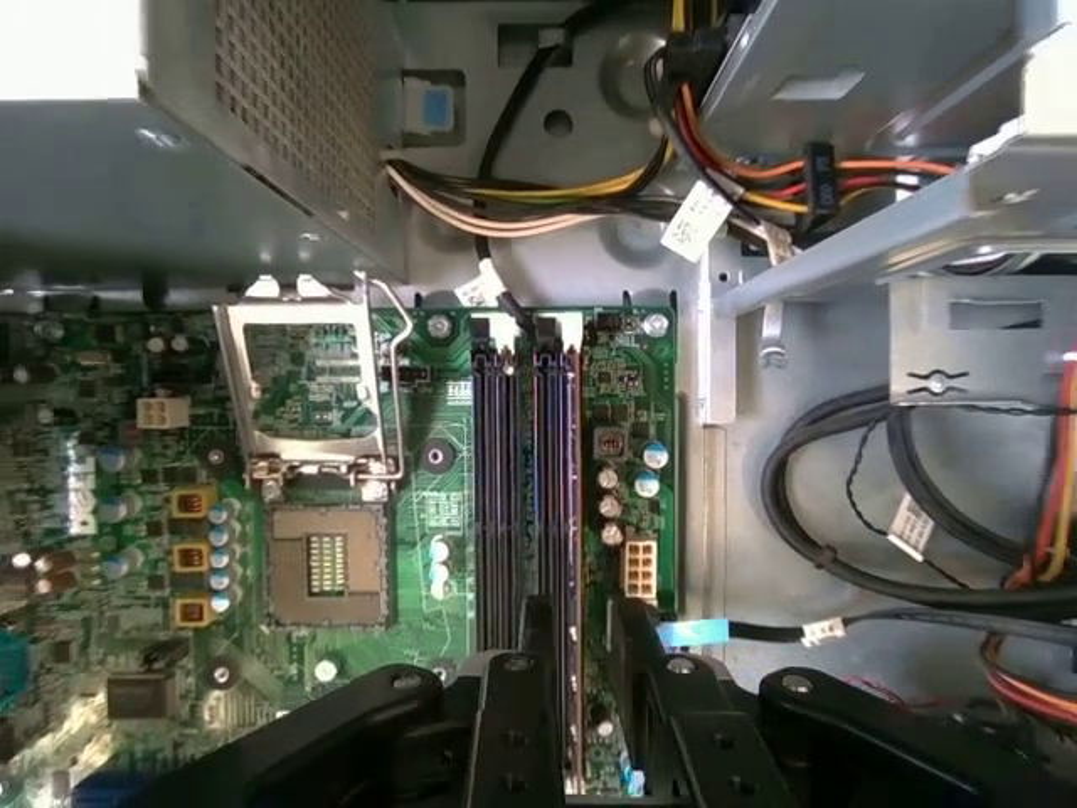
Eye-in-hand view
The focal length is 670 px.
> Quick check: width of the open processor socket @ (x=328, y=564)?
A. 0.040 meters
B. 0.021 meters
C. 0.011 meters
A
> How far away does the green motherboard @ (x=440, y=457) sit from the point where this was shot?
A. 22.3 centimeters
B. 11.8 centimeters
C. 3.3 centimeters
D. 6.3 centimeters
A
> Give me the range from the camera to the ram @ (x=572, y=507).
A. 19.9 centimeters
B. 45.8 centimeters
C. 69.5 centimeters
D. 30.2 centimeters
A
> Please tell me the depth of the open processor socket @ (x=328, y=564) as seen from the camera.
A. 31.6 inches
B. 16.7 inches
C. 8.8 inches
C
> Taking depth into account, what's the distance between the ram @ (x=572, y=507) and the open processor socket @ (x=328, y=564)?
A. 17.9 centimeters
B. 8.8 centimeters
B
